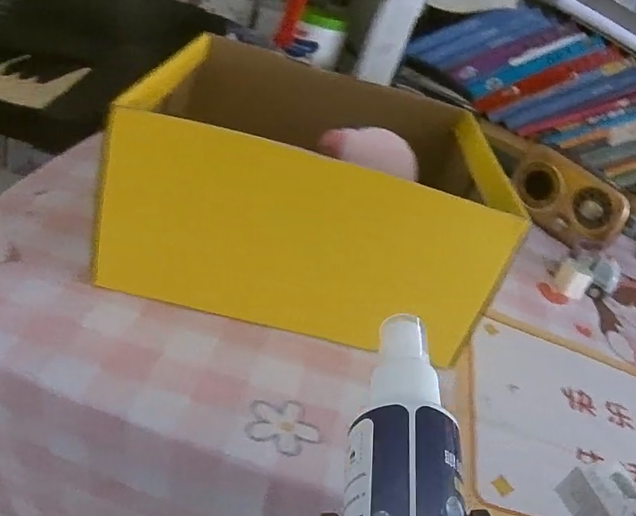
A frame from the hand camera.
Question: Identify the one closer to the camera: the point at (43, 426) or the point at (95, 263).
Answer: the point at (43, 426)

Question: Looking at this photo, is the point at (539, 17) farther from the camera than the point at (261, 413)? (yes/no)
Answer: yes

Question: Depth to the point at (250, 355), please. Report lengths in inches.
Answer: approx. 13.2in

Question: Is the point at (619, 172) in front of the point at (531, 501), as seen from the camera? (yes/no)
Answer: no

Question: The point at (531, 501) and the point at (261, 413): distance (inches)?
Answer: approx. 6.2in

